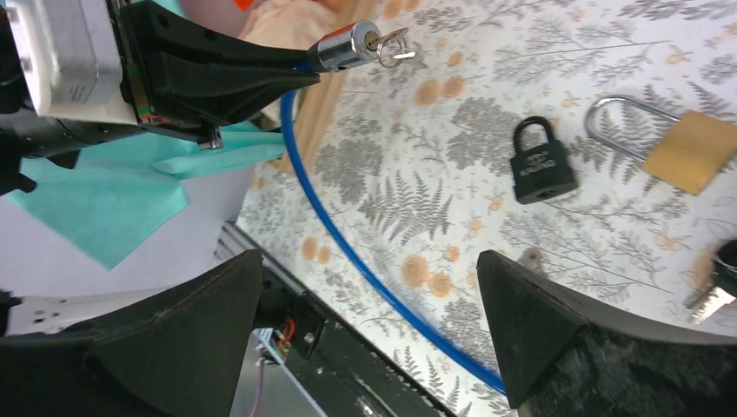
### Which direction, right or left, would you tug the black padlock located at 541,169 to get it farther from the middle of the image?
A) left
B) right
B

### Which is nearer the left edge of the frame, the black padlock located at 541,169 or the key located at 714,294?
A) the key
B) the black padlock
B

